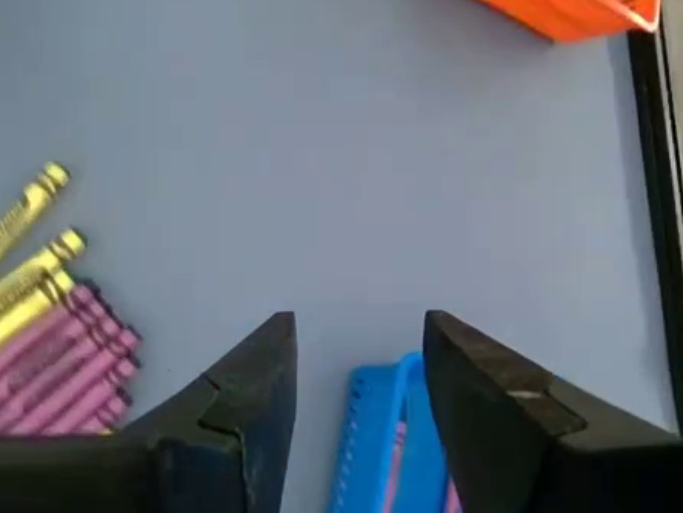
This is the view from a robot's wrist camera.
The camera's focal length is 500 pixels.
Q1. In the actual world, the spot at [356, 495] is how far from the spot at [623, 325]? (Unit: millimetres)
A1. about 251 mm

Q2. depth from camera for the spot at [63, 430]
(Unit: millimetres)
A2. about 191 mm

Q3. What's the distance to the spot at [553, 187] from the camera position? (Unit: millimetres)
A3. about 340 mm

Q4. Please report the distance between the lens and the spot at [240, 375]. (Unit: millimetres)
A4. about 71 mm

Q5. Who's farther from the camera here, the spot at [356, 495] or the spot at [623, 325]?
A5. the spot at [623, 325]

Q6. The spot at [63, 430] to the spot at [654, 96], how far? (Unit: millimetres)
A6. about 426 mm

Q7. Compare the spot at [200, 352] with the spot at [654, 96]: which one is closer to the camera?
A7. the spot at [200, 352]

